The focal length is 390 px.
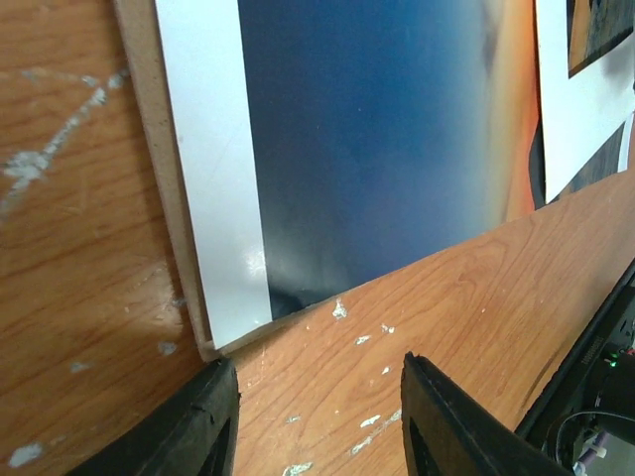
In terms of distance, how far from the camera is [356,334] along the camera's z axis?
126mm

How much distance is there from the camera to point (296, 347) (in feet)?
0.364

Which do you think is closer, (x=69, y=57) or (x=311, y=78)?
(x=69, y=57)

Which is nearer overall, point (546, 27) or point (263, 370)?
point (263, 370)

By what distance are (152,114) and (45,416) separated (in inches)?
2.42

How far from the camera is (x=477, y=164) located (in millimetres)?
149

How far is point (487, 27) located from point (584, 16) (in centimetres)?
8.4

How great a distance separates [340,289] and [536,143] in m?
0.126

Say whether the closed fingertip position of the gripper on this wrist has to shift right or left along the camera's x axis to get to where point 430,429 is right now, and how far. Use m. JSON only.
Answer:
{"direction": "right", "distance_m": 0.021}

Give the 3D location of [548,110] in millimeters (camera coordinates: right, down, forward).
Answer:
(107, -59, 176)

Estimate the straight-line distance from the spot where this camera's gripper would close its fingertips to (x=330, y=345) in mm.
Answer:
25

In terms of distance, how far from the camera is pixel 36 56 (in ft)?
0.204

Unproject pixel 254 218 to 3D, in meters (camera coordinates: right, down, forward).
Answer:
(-0.014, -0.005, 0.092)

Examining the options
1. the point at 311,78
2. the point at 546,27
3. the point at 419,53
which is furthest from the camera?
the point at 546,27

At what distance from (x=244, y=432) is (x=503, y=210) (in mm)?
139

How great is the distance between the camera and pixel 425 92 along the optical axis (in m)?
0.121

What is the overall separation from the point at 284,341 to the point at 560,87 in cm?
17.2

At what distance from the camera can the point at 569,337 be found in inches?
10.80

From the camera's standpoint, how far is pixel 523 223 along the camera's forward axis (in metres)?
0.190

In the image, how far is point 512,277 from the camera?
19.4cm

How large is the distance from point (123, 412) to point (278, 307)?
42 mm

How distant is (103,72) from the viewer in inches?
2.69

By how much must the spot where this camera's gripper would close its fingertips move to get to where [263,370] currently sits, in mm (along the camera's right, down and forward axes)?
(-15, 1, 10)

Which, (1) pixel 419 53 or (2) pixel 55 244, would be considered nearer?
(2) pixel 55 244

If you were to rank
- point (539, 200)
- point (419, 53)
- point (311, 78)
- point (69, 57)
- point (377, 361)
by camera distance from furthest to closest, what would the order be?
point (539, 200)
point (377, 361)
point (419, 53)
point (311, 78)
point (69, 57)

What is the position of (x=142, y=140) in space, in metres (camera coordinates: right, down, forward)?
(-0.033, -0.019, 0.075)

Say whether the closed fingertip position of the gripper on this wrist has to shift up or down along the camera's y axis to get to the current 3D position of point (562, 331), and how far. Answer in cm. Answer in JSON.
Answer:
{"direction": "down", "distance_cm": 2.8}
